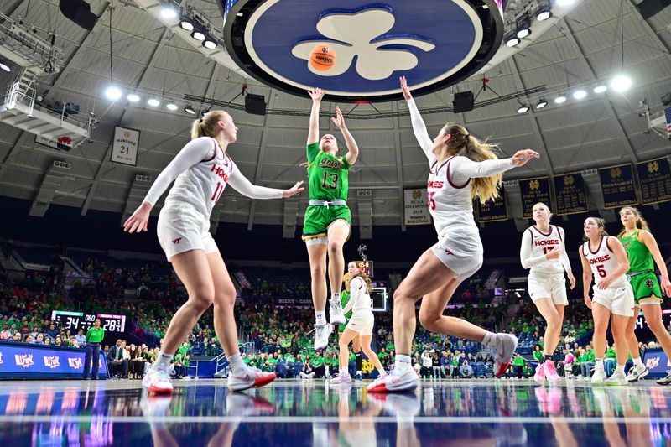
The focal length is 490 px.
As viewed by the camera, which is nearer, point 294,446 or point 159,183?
point 294,446

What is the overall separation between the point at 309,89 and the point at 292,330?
63.1 ft

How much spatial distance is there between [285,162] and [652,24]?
54.0 feet

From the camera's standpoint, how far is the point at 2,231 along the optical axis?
26094 mm

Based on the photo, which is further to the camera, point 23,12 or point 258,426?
point 23,12

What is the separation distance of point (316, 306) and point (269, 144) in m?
19.7

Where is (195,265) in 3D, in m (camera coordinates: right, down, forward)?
(-0.97, 0.29, 3.40)

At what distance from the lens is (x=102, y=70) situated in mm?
19875

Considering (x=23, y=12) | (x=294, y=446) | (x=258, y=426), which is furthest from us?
(x=23, y=12)

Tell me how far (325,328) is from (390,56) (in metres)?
5.13

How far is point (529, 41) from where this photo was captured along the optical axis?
14.7m

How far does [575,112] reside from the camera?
73.4 feet

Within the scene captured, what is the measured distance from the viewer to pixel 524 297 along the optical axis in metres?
29.4

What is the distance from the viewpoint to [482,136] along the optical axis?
23.9 meters

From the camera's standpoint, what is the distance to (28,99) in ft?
57.0

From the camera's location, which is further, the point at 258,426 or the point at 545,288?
the point at 545,288

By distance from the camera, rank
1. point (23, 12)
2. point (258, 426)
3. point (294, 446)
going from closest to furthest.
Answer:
point (294, 446) → point (258, 426) → point (23, 12)

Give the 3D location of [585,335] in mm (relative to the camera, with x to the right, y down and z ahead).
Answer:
(10816, 4855, 21234)

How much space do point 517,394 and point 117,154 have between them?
21214 mm

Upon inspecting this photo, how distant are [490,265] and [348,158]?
27863 millimetres

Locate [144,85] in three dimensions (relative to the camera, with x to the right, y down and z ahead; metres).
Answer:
(-7.98, -5.79, 20.56)

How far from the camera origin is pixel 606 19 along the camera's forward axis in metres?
17.9

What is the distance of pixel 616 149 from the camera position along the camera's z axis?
76.8ft
